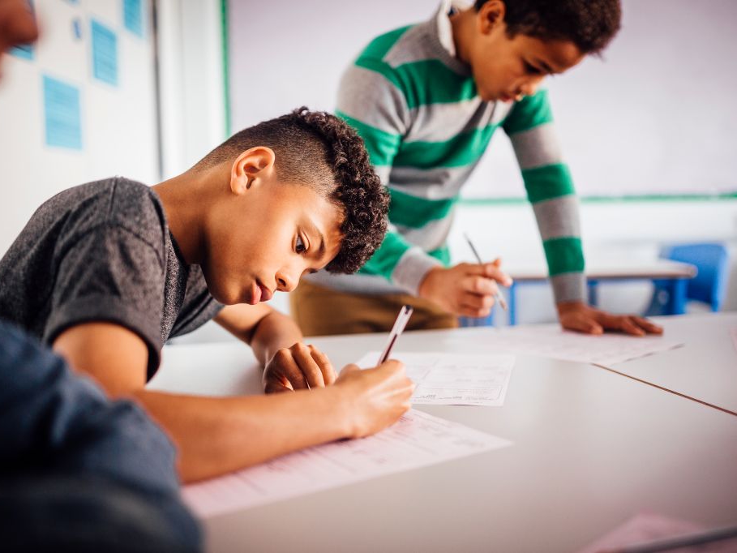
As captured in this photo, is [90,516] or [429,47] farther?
[429,47]

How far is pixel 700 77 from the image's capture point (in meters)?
3.52

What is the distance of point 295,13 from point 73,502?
328cm

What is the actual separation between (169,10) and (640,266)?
8.77 feet

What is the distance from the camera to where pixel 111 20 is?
7.02 feet

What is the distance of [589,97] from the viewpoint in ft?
11.3

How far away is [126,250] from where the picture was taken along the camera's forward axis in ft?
1.94

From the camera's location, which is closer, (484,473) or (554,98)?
(484,473)

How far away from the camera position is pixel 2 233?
1.51 metres

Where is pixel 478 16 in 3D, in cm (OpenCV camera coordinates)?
(24, -58, 129)

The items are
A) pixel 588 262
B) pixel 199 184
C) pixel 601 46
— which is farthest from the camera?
pixel 588 262

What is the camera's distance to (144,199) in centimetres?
65

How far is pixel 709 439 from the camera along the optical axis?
2.13ft

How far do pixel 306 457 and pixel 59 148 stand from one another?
1.58 meters

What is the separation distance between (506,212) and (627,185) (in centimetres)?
77

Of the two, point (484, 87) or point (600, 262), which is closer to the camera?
point (484, 87)

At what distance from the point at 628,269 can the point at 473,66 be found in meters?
1.85

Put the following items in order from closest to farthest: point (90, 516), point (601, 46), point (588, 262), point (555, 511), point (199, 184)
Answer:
point (90, 516) → point (555, 511) → point (199, 184) → point (601, 46) → point (588, 262)

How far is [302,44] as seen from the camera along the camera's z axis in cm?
319

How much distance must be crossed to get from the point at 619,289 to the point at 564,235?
270 cm

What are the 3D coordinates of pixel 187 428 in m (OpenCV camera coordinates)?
(-0.16, 0.14, 0.52)

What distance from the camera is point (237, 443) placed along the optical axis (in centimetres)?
54

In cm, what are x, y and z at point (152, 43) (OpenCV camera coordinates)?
(-99, -107, 266)
